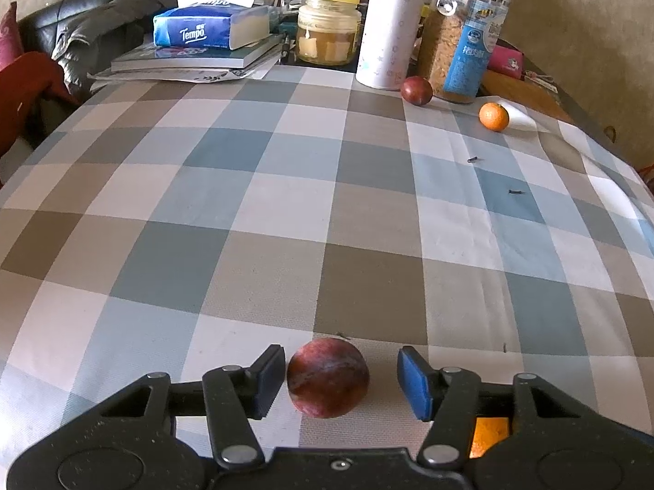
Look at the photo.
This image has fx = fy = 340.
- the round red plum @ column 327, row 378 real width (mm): 35
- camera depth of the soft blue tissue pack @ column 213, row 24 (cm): 36
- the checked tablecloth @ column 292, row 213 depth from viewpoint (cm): 23
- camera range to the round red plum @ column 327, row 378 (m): 0.13
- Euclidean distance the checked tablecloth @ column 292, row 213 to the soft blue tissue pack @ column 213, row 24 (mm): 357
